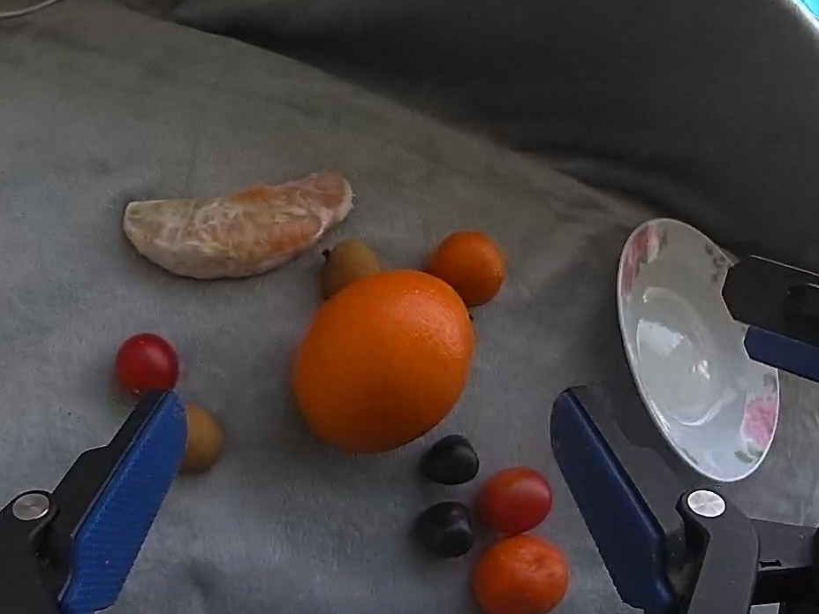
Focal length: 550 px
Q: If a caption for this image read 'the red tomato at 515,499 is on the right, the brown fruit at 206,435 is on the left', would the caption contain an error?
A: No
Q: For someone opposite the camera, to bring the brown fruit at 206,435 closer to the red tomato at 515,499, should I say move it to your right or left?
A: Left
